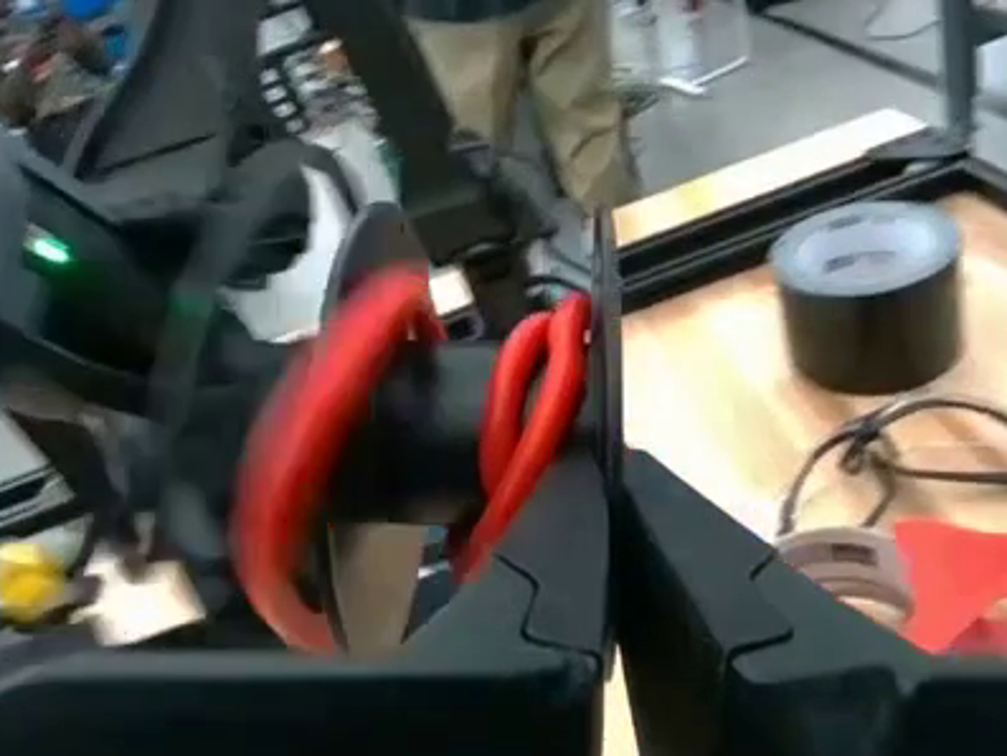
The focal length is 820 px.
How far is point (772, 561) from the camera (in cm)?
7.2
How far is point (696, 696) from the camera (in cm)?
6.5
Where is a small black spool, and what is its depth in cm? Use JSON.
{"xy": [866, 262], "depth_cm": 47.3}
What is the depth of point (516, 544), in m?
0.075
